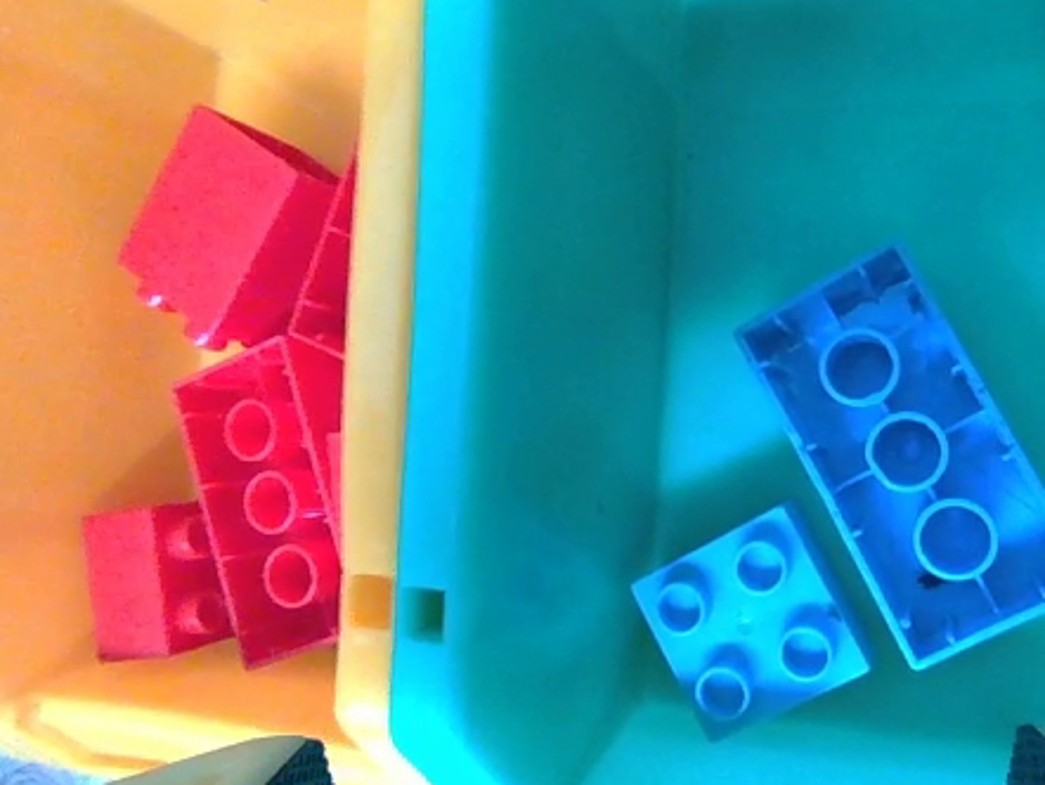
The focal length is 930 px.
- A sideways reach starts at the studded blue brick at 949,523 and ends at the red studded plastic brick at 218,247. Which image direction is that, left or right?
- left
- Seen from the camera, does reaching the studded blue brick at 949,523 from its left put the hand between the red studded plastic brick at 218,247 and the studded blue brick at 949,523?
- yes
